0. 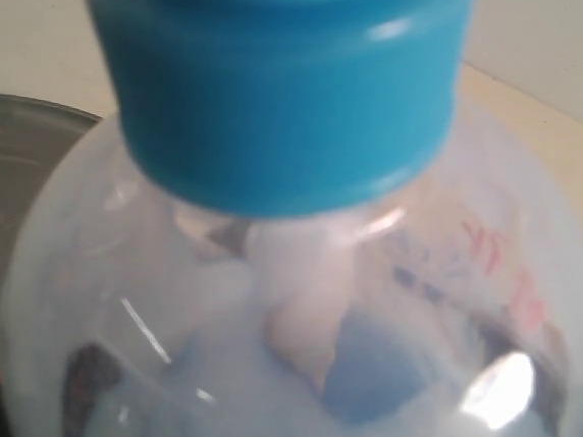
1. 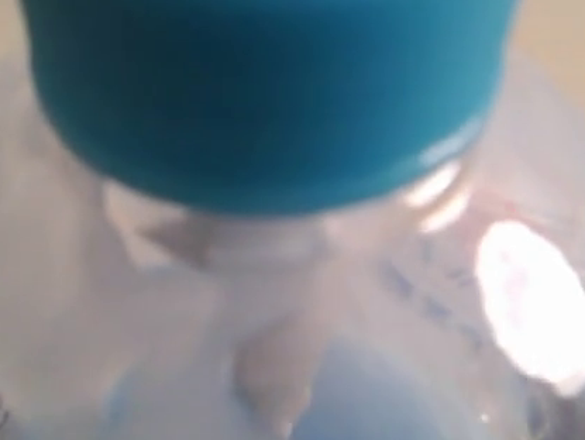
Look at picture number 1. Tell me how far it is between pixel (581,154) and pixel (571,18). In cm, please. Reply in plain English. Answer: Going straight from pixel (581,154) to pixel (571,18) covers 10.8 cm.
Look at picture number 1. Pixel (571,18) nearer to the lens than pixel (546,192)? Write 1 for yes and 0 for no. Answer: 0
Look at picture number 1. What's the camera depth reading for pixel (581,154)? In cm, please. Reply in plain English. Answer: From where the picture was taken, pixel (581,154) is about 32.5 cm away.
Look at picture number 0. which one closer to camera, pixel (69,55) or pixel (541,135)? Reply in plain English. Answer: For pixel (69,55) versus pixel (541,135), closer to the camera is pixel (69,55).
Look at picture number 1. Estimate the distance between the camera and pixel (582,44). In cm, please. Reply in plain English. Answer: Pixel (582,44) lies at roughly 37.8 cm from the camera.
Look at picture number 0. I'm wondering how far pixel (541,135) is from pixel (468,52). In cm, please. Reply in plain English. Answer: From pixel (468,52) to pixel (541,135) it is 10.3 cm.
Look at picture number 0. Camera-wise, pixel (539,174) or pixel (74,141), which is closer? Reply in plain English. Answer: When pixel (539,174) and pixel (74,141) are compared by distance to the camera, the closer is pixel (74,141).
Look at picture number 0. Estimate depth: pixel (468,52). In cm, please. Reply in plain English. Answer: The photo places pixel (468,52) at a depth of 45.7 cm.
